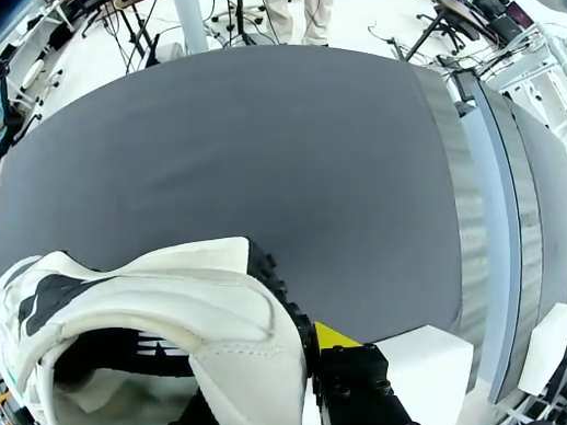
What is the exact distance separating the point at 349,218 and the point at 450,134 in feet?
1.26

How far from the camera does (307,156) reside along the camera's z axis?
0.41m

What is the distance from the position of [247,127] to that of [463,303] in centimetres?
61.3

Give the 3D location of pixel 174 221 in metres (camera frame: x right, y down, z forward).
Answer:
(-0.191, 0.013, 0.374)

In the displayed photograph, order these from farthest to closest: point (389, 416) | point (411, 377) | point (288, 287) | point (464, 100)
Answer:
point (464, 100) > point (288, 287) > point (411, 377) > point (389, 416)

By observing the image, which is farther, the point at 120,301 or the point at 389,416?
the point at 120,301

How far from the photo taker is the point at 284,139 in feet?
1.35

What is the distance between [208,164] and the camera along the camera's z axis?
393 millimetres

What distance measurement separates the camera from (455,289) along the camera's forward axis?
0.40m

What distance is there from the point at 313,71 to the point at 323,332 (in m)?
0.51

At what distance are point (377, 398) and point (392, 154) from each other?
0.46 meters

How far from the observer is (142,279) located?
0.256 ft

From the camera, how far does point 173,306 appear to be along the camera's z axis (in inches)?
2.77

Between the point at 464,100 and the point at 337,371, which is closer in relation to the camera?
the point at 337,371

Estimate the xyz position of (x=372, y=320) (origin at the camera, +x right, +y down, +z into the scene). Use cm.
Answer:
(16.5, 19.8, 37.3)

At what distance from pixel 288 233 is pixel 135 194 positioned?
30.0cm

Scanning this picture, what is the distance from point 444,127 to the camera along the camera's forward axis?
459 mm

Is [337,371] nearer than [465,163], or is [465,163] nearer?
[337,371]

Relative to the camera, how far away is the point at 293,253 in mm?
382

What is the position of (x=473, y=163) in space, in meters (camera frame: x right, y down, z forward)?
(0.499, -0.146, 0.453)

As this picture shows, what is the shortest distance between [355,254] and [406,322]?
18.6 centimetres

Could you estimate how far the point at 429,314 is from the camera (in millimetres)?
381

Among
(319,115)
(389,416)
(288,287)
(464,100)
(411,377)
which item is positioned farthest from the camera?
(464,100)
